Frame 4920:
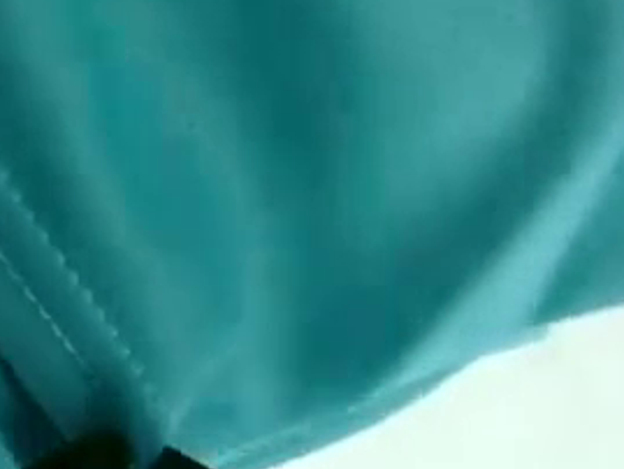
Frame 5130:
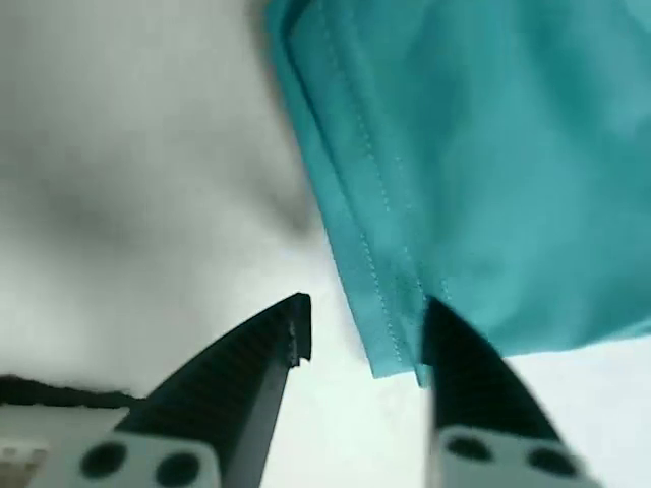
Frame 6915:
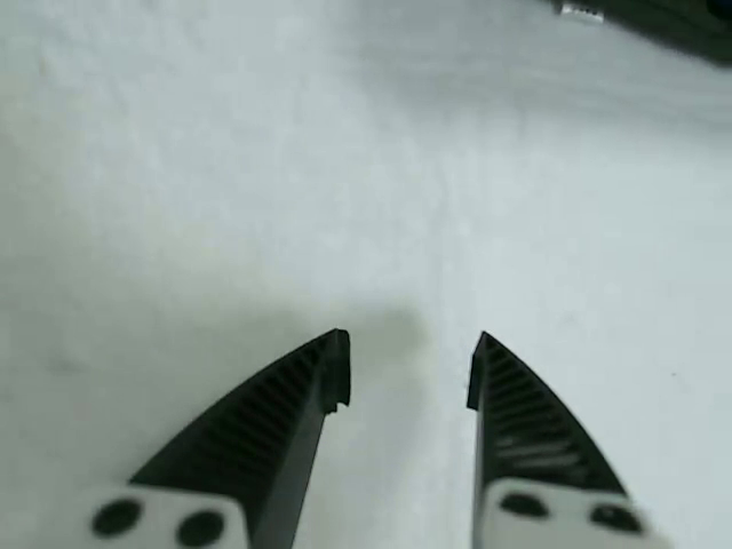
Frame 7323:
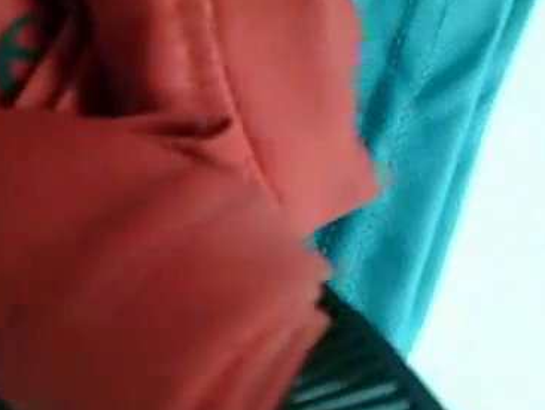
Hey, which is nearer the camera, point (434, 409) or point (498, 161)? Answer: point (434, 409)
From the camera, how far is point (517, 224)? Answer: 8.9 inches
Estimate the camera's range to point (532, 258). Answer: 9.1 inches
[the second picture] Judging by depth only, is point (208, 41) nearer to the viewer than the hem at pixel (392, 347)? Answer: yes
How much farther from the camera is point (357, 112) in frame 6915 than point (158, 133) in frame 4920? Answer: 0.8 inches
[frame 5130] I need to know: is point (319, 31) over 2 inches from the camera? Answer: yes
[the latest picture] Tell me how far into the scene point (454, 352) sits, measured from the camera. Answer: 8.7 inches
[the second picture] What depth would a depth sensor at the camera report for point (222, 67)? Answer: 4.5 inches
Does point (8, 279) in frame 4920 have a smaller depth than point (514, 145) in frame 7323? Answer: yes
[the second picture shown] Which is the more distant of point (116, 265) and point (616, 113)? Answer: point (116, 265)
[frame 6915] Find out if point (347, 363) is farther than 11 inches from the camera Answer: no
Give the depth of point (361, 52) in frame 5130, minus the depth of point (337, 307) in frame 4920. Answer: -0.9 inches
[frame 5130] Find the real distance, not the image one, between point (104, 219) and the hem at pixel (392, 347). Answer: 3.8 inches
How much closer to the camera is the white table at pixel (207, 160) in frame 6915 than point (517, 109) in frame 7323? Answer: 3.3 inches
